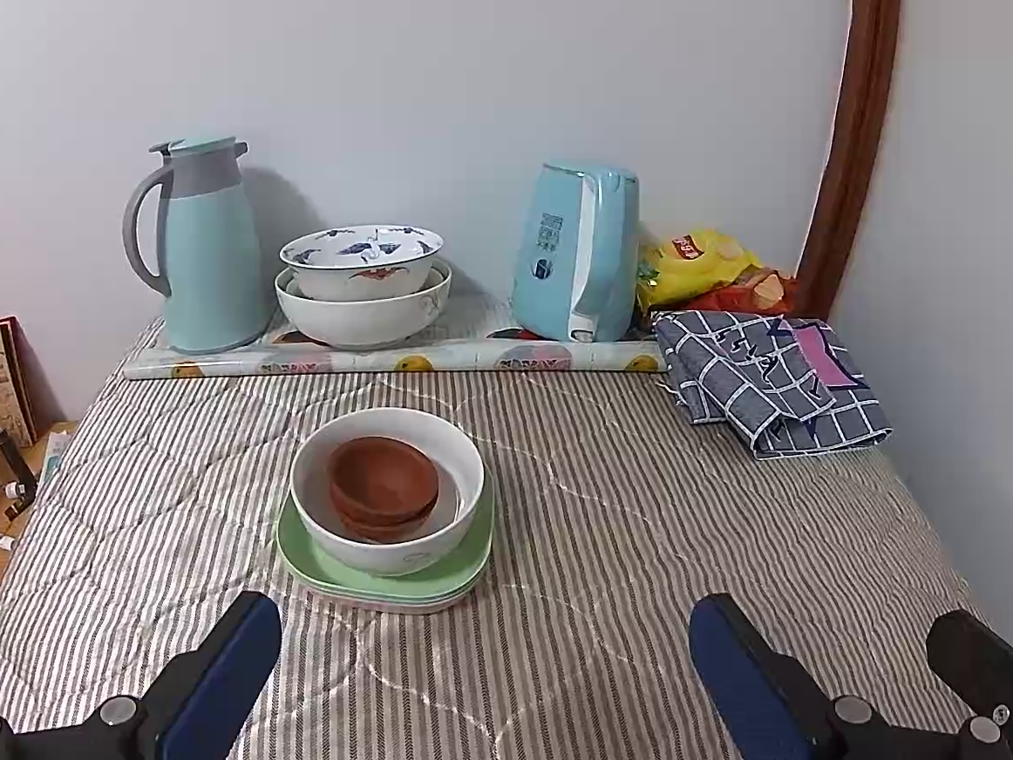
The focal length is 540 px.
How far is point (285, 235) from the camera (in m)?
0.611
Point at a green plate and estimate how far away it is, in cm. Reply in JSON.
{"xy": [452, 574], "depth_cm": 32.8}
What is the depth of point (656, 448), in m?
0.483
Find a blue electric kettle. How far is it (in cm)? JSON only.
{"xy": [210, 283], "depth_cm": 50.1}
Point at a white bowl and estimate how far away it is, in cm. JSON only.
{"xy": [457, 460], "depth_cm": 35.9}
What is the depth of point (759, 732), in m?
0.076
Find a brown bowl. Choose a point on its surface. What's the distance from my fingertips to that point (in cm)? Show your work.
Where the fingertips would meet: at (484, 590), depth ≈ 13.1 cm
Brown bowl: at (384, 484), depth ≈ 34.8 cm
Ahead = object depth - fingertip depth = 34.8 - 13.1 = 21.7 cm
Right of the fingertips ≈ -6.6 cm
Down from the fingertips ≈ -1.3 cm
Distance = √(ahead² + right² + down²) = √(21.7² + (-6.6)² + (-1.3)²) = 22.7 cm
